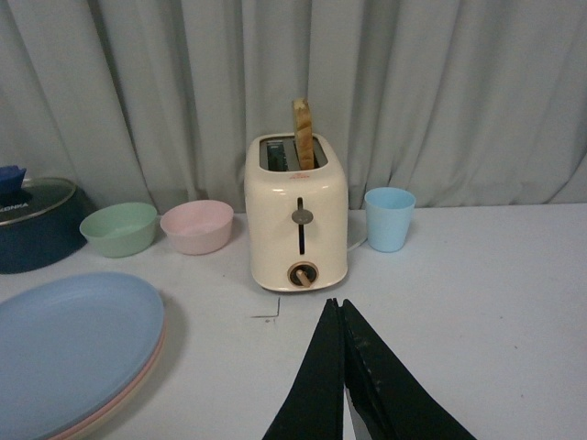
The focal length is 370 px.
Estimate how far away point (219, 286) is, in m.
0.513
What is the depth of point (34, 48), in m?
0.505
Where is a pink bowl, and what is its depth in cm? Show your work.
Pixel: (204, 217)
Edges: (161, 227), (230, 227)
Span in the image = 230 - 161 = 69 px
Actual span ~ 11.3 cm
Distance from the camera = focal length * actual span / span in the image = 370 * 11.3 / 69 = 60.6 cm
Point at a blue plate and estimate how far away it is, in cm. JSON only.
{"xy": [78, 335], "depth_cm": 43.1}
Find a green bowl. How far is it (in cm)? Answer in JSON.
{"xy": [121, 226], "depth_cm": 64.4}
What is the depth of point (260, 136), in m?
0.596
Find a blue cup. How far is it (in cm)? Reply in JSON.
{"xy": [386, 222], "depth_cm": 54.6}
